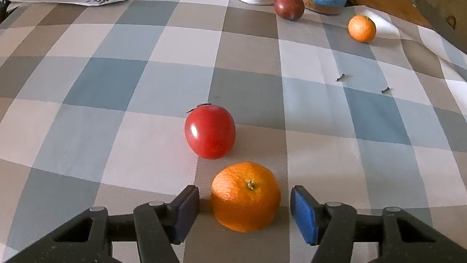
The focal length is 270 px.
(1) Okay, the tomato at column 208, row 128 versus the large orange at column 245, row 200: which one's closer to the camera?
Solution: The large orange sits closer.
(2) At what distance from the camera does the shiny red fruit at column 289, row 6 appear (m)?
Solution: About 0.309 m from the camera.
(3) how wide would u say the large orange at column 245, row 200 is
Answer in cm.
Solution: I'd estimate 3.9 cm.
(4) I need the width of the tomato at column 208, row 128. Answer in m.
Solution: I'd say 0.034 m.
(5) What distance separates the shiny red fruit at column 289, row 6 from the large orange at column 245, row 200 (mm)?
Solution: I'd say 260 mm.
